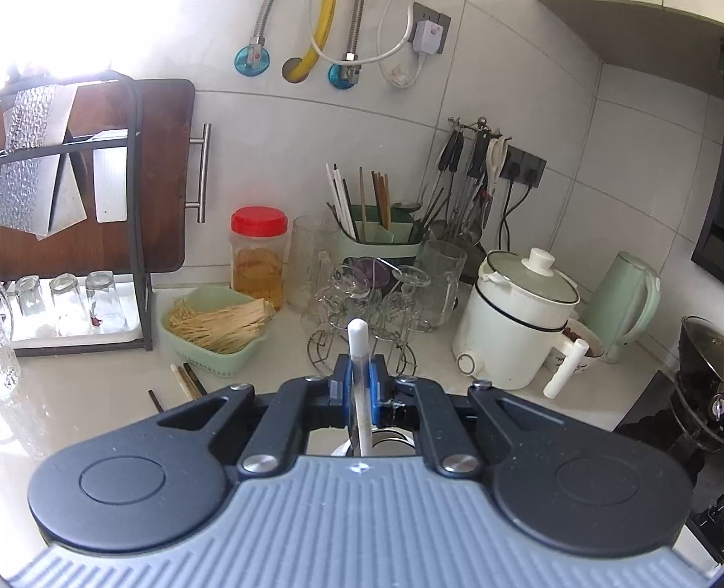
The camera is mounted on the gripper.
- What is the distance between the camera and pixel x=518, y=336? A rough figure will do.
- 453 mm
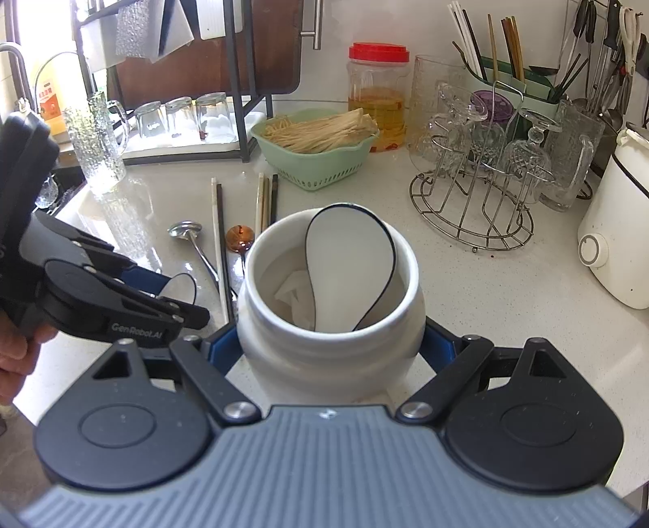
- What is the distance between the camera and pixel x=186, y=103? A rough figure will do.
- 417 mm
